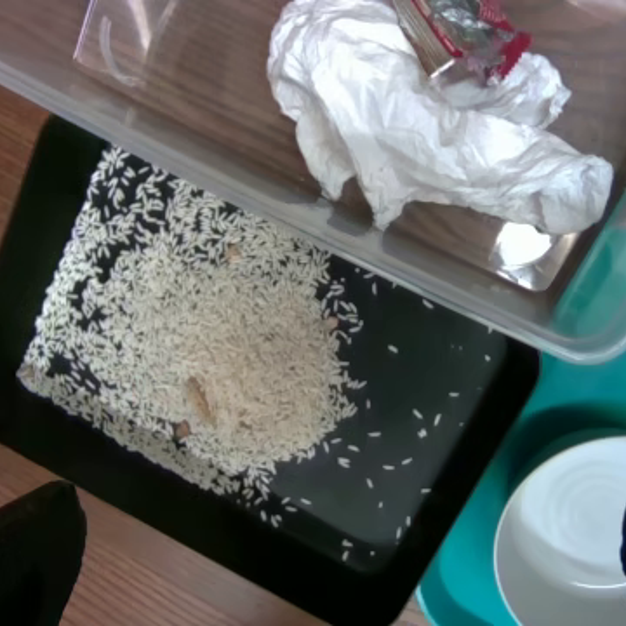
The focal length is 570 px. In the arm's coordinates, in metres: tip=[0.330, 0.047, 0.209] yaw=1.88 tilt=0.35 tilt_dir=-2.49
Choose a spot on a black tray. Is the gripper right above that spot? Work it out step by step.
Black tray: pixel (456, 357)
Where the gripper would land: (404, 329)
Gap right in the picture ≈ 0.028 m
Gap up in the picture ≈ -0.014 m
Picture right, in the arm's axes = (cos(yaw), sin(yaw)) = (cos(1.88), sin(1.88)) = (-0.304, 0.953)
Picture up, in the arm's axes = (-sin(yaw), cos(yaw)) = (-0.953, -0.304)
Move = gap right * picture right + gap up * picture up = 0.028 * (-0.304, 0.953) + (-0.014) * (-0.953, -0.304) = (0.005, 0.031) m
Target = tip + move = (0.330, 0.047) + (0.005, 0.031) = (0.335, 0.078) m
Length of the move = sqrt(0.005^2 + 0.031^2) = 0.031 m
Lined up (within 0.02 m)? 0.031 >= 0.02, so no
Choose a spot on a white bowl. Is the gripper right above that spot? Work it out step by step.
White bowl: pixel (557, 541)
Where the gripper would land: (404, 329)
Gap right in the picture ≈ 0.084 m
Gap up in the picture ≈ -0.111 m
Picture right, in the arm's axes = (cos(yaw), sin(yaw)) = (cos(1.88), sin(1.88)) = (-0.304, 0.953)
Picture up, in the arm's axes = (-sin(yaw), cos(yaw)) = (-0.953, -0.304)
Move = gap right * picture right + gap up * picture up = 0.084 * (-0.304, 0.953) + (-0.111) * (-0.953, -0.304) = (0.080, 0.114) m
Target = tip + move = (0.330, 0.047) + (0.080, 0.114) = (0.410, 0.161) m
Length of the move = sqrt(0.080^2 + 0.114^2) = 0.139 m
Lined up (within 0.02 m)? 0.139 >= 0.02, so no
